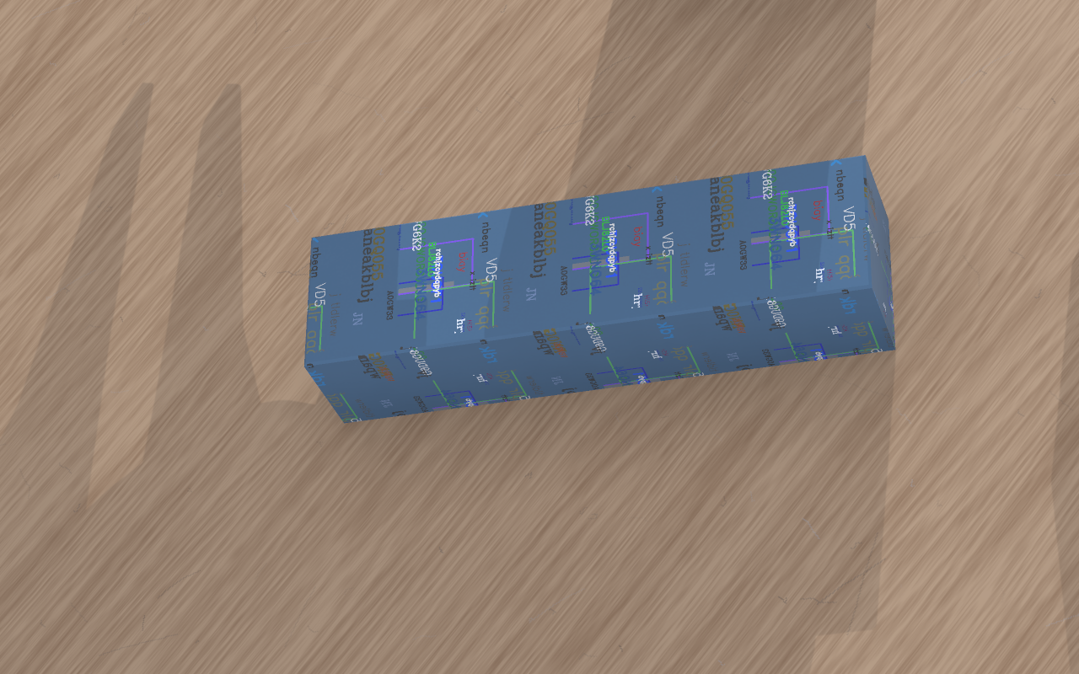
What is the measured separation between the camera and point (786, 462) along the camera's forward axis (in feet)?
3.103

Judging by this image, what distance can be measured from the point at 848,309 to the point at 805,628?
96mm

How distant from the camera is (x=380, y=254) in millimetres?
978

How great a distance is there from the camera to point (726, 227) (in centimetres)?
94.7

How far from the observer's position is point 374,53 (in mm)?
1070

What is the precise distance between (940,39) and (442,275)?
0.180 meters

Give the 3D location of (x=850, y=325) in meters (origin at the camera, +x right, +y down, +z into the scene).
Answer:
(0.093, -0.003, 0.942)

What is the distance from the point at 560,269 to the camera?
0.956 meters

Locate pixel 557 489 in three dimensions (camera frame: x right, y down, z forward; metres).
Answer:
(0.006, 0.047, 0.964)

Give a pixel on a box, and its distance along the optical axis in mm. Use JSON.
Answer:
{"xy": [602, 291], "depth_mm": 948}

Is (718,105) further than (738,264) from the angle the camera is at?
Yes

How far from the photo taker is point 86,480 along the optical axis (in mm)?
1015

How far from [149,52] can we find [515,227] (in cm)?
19.4

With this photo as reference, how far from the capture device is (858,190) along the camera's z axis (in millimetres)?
940

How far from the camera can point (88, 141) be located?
42.77 inches

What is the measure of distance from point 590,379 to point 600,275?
3.8 centimetres

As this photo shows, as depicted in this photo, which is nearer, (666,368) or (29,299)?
(666,368)

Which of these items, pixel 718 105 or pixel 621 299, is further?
pixel 718 105
